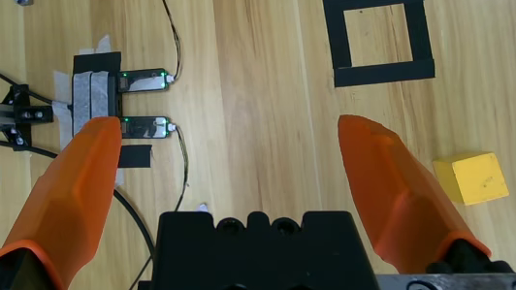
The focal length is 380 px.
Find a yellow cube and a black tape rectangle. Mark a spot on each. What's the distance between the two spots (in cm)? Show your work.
Yellow cube: at (472, 177), depth ≈ 34.0 cm
Black tape rectangle: at (379, 35), depth ≈ 39.9 cm
Difference across the image ≈ 15.2 cm
Depth difference = 39.9 − 34.0 = 5.9 cm
Distance = √(difference across the image² + depth difference²) = √(15.2² + 5.9²) = 16.3 cm
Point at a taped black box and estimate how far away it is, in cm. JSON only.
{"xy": [113, 105], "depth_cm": 40.2}
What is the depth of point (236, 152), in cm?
40.5
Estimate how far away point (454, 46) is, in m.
0.389
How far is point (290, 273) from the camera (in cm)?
6.9
